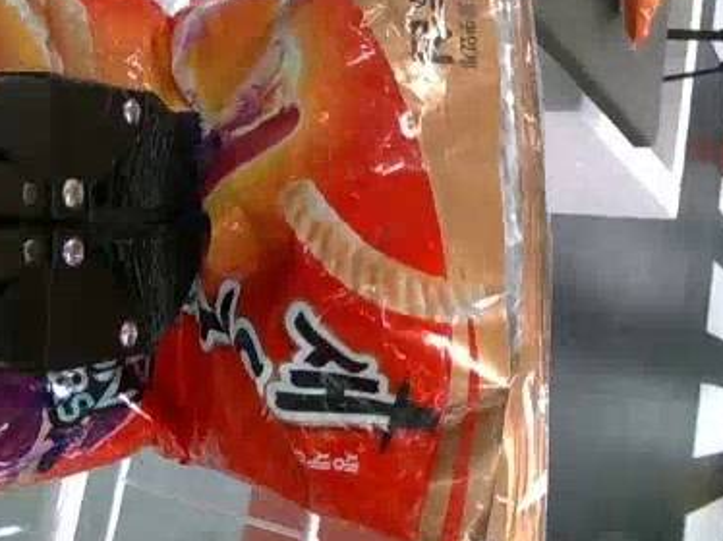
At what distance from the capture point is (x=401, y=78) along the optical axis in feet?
0.491

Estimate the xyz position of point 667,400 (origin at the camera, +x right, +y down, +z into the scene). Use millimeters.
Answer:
(1794, 771, 4335)

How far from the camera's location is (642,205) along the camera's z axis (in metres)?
1.997

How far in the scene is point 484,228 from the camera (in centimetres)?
15.2

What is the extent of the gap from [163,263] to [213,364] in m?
0.025

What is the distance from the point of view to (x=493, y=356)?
150mm

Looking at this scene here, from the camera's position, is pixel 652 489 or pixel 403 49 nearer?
pixel 403 49

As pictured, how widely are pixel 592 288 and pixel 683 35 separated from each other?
162.4 cm

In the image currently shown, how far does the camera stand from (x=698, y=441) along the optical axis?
4861mm

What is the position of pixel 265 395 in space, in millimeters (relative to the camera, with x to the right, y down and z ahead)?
(-19, 25, 160)

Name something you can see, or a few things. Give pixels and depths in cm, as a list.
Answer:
- orange bag (377, 223): 15.1 cm

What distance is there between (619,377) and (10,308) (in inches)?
154.05

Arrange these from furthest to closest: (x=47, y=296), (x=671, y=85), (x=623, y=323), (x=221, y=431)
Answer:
(x=623, y=323), (x=671, y=85), (x=221, y=431), (x=47, y=296)

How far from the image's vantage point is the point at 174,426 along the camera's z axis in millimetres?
176

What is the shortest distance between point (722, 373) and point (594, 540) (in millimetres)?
2150

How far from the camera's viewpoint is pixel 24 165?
13.0cm

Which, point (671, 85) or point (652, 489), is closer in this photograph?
point (671, 85)

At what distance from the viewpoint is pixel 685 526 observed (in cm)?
475.8
